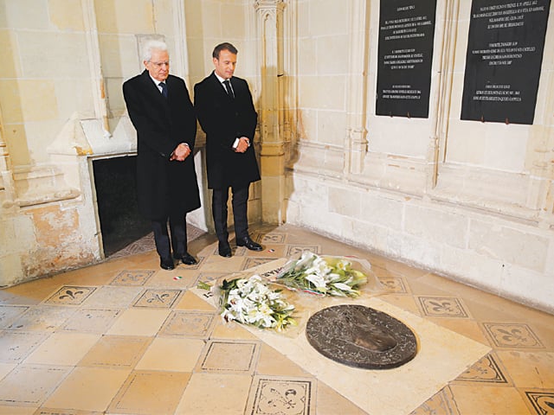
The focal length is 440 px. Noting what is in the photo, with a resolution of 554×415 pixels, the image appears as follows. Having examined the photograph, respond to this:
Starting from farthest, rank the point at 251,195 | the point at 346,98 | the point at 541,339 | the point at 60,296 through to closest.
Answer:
the point at 251,195 → the point at 346,98 → the point at 60,296 → the point at 541,339

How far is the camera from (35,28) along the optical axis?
330 centimetres

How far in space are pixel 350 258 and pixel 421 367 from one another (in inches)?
50.9

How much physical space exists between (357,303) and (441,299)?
23.7 inches

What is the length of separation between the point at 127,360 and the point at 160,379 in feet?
0.94

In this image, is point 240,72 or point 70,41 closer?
point 70,41

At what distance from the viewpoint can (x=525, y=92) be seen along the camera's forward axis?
2867 mm

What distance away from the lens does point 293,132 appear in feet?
15.3

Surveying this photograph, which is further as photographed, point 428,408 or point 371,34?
point 371,34

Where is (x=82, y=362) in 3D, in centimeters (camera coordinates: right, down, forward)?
(-108, 86, 248)

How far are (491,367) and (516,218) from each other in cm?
113

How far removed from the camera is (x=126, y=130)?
149 inches

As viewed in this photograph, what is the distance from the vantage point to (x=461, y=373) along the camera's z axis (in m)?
2.30

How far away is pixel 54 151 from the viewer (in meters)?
3.55

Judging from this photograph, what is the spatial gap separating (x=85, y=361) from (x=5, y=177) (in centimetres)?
168

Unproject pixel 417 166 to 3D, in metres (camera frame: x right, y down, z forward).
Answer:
(1.15, -0.34, 3.61)

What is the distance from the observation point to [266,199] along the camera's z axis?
15.5 ft

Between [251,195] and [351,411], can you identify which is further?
[251,195]

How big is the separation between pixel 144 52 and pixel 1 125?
1.20 m

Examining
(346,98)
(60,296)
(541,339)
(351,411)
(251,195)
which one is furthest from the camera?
(251,195)

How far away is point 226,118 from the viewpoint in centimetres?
361

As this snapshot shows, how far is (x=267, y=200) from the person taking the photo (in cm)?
472

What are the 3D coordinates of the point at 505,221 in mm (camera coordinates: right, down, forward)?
(1574, 98, 3032)
